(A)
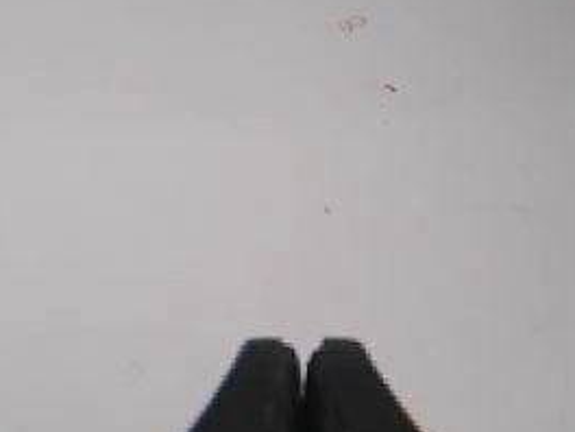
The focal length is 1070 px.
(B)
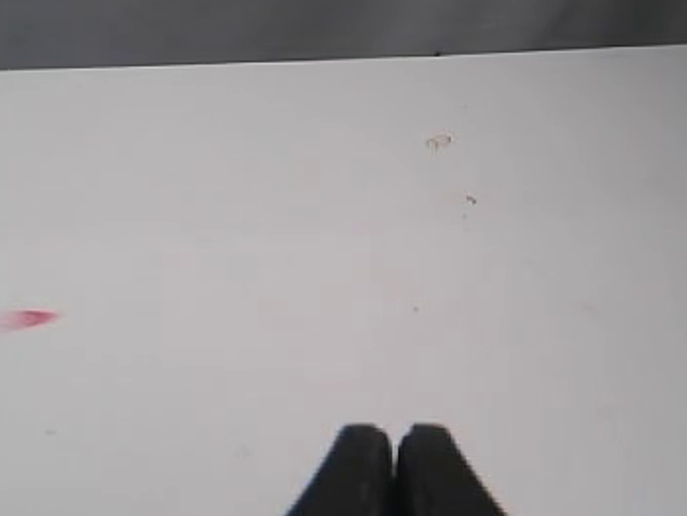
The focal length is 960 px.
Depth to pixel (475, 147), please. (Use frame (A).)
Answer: Somewhere near 18.3 in.
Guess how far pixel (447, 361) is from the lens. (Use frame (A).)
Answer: Somewhere near 14.4 in.
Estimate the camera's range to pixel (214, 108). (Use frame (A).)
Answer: It's roughly 19.6 in from the lens.
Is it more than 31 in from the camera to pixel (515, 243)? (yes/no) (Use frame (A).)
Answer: no
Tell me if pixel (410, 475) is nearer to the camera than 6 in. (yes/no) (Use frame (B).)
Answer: yes
